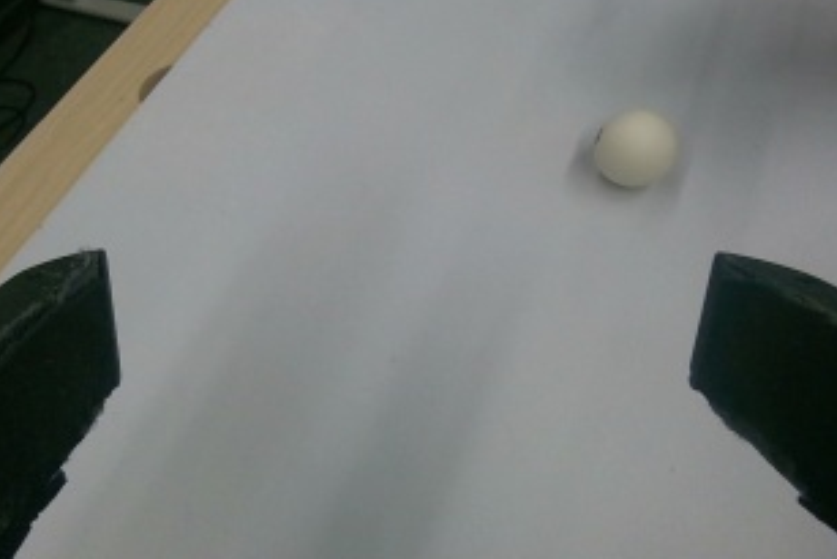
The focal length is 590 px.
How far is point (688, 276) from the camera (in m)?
0.29
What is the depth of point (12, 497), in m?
0.06
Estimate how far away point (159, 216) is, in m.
0.37
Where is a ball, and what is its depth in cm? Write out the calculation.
Pixel: (636, 148)
Endpoints: (633, 110), (633, 189)
Apparent size = 189 - 110 = 79 px
True size ≈ 4.0 cm
Distance = focal length * true size / apparent size = 590 * 4.0 / 79 = 29.9 cm
